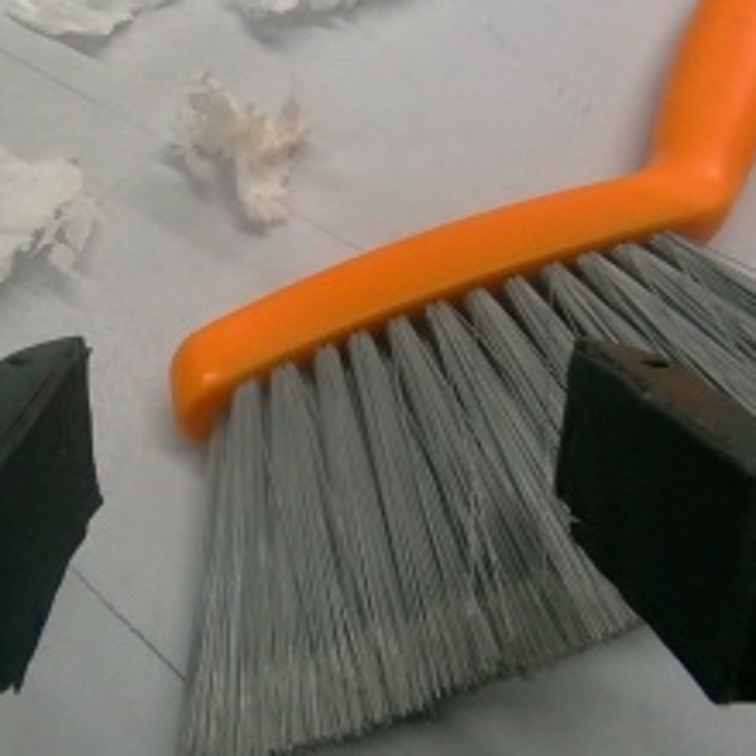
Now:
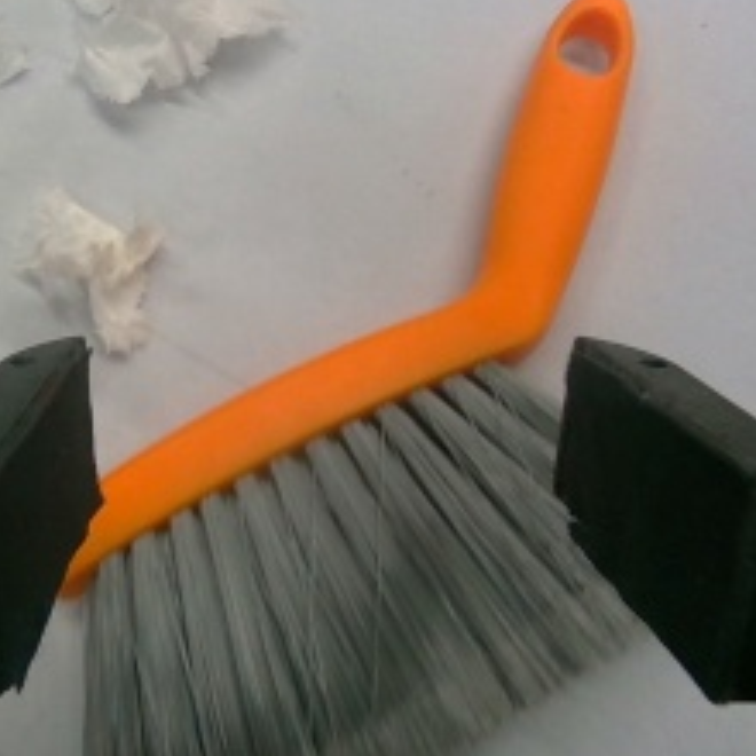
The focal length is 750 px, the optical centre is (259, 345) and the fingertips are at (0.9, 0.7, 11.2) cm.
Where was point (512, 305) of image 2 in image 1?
[687, 181]
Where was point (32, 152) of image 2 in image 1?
[181, 61]
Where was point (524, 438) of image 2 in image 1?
[714, 308]
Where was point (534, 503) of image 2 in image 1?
[735, 376]
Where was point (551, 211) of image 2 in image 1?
[727, 106]
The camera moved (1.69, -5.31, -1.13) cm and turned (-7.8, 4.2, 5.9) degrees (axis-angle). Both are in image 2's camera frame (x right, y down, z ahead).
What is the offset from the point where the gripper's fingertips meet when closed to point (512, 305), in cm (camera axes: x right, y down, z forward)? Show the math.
In image 1: (687, 181)
Lens distortion: small
Corrected for the turn = (687, 181) rotated by (7.8, -4.2, -5.9) degrees = (609, 37)
Disparity in y = 37 − 305 = -268 px
Pixels from centre = 37 − 345 = -308 px
Depth = (focal length × move down − pixels from centre × move ahead) / disparity = (750 × (-5.31) − (-308) × (-1.13)) / (-268) = (-3982.5 − 348.04) / (-268) = -4330.54 / (-268) = 16.2 cm
Right of the camera = (x − centre x) × depth / focal length = (512 − 259) × 16.2 / 750 = 5.5 cm
Down from the camera = (y − centre y) × depth / focal length = (305 − 345) × 16.2 / 750 = -0.9 cm
From the fingertips = (right, down, depth) − fingertips = (5.5, -0.9, 16.2) − (0.9, 0.7, 11.2) = (4.6, -1.6, 5.0) cm
If I closed now, would that point be between the fingertips? no
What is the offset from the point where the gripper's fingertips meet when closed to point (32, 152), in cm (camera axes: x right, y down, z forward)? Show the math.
In image 1: (181, 61)
Lens distortion: small
Corrected for the turn = (181, 61) rotated by (7.8, -4.2, -5.9) degrees = (81, -54)
Disparity in y = -54 − 152 = -206 px
Pixels from centre = -54 − 345 = -399 px
Depth = (focal length × move down − pixels from centre × move ahead) / disparity = (750 × (-5.31) − (-399) × (-1.13)) / (-206) = (-3982.5 − 450.87) / (-206) = -4433.37 / (-206) = 21.5 cm
Right of the camera = (x − centre x) × depth / focal length = (32 − 259) × 21.5 / 750 = -6.5 cm
Down from the camera = (y − centre y) × depth / focal length = (152 − 345) × 21.5 / 750 = -5.5 cm
From the fingertips = (right, down, depth) − fingertips = (-6.5, -5.5, 21.5) − (0.9, 0.7, 11.2) = (-7.4, -6.2, 10.3) cm
If I closed now, would that point be between the fingertips? no
